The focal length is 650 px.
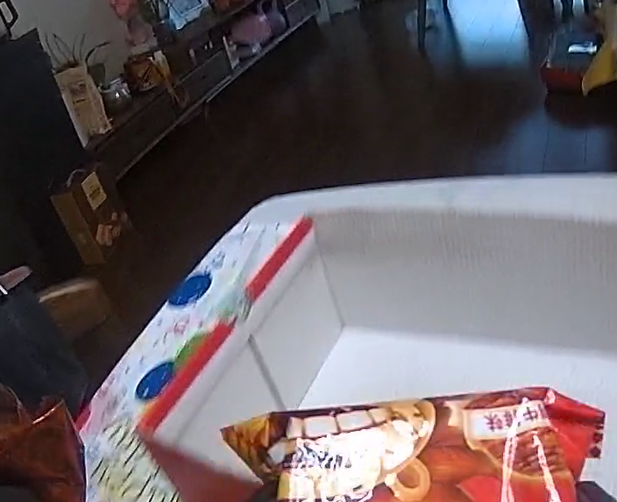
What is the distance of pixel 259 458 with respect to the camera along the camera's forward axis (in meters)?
0.141

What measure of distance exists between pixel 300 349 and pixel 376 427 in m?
0.332

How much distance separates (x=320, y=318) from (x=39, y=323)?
36.5 cm

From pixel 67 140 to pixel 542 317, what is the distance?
237.3cm

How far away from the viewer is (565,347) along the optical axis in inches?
16.62

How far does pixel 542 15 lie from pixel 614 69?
6.303ft

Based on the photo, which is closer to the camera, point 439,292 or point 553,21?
point 439,292

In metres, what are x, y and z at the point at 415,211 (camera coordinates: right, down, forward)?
(0.070, -0.027, 0.430)

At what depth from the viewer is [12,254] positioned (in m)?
2.403

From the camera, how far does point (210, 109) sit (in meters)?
3.578

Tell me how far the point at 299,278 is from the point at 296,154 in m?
2.282

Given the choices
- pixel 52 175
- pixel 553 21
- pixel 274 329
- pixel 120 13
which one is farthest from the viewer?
pixel 553 21

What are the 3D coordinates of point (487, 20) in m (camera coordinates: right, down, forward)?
(1.021, -1.419, 3.686)

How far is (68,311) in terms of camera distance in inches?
28.01

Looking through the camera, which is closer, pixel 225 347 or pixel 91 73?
pixel 225 347

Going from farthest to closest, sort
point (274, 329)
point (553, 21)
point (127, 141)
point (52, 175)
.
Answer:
point (553, 21), point (127, 141), point (52, 175), point (274, 329)

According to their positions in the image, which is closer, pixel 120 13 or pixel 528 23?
pixel 120 13

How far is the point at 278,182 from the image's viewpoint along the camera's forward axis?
2.551 meters

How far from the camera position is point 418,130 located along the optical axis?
2602mm

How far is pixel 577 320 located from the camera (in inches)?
15.96

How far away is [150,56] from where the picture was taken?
3.102 meters

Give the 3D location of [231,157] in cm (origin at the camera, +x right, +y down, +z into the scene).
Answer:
(-34.9, -41.8, 290.2)

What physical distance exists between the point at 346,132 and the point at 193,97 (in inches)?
35.44
